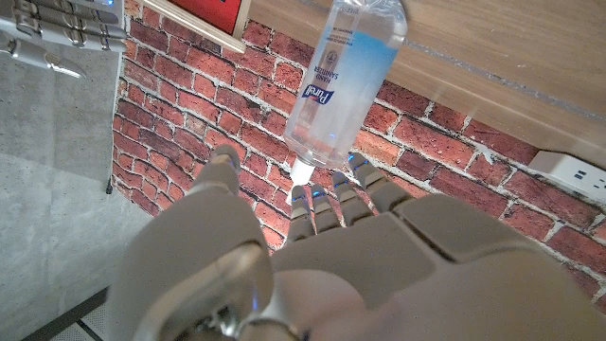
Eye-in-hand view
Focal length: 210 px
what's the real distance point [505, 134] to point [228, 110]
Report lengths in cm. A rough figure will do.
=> 77cm
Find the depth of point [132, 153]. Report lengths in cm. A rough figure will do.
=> 90cm
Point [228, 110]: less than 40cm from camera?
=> No
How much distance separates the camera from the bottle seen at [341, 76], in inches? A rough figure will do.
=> 10in
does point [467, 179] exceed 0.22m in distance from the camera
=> Yes
